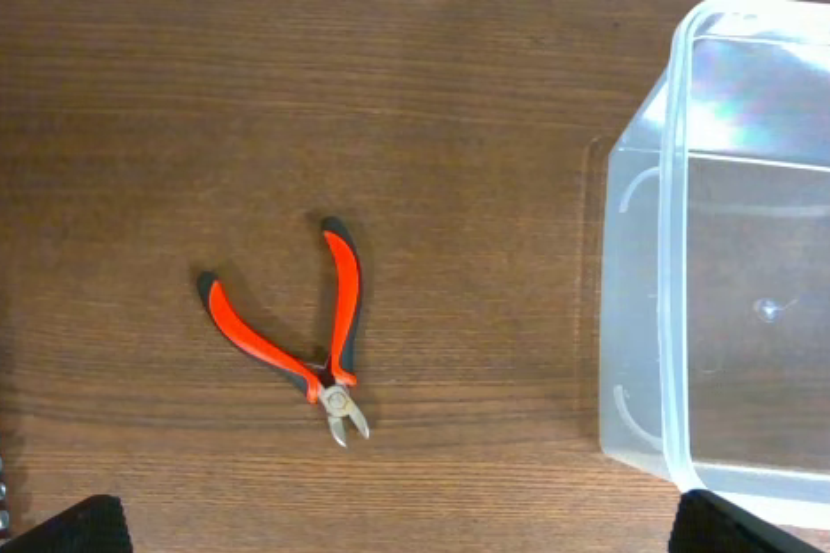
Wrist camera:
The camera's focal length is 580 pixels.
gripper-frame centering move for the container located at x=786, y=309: Right by 19.6 centimeters, down by 5.1 centimeters.
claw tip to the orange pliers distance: 18.3 centimeters.
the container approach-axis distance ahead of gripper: 19.5 centimeters.
